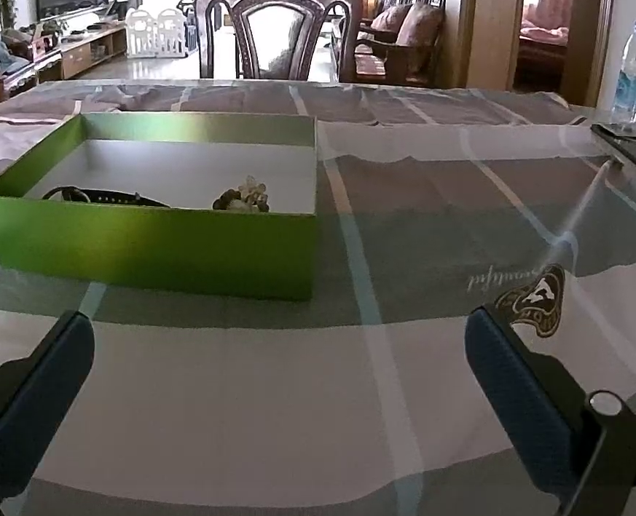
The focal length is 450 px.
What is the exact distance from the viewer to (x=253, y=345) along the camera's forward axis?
0.297 meters

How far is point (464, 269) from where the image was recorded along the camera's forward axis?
376 millimetres

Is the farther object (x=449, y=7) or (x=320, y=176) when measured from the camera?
(x=449, y=7)

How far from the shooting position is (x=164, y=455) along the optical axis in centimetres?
22.1

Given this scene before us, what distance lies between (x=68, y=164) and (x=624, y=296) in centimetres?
57.7

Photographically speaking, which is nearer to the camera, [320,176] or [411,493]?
[411,493]

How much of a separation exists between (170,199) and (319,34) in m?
0.861

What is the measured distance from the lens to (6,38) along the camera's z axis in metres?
2.556

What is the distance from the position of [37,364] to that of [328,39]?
1202mm

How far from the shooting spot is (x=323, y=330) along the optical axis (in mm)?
313

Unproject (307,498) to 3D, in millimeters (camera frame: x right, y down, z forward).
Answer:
(-3, 127, 210)

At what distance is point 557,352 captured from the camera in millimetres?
293

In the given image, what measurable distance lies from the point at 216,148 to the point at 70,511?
38.6 cm

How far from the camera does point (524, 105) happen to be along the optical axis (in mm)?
791

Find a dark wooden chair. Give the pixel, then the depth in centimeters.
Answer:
(278, 24), 106.0 centimeters

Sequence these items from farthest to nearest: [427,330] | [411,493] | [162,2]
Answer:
[162,2] → [427,330] → [411,493]

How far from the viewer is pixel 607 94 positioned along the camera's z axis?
102.0cm

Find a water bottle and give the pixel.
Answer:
(630, 76)

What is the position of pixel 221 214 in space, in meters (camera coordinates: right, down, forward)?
(-0.064, -0.028, 0.289)
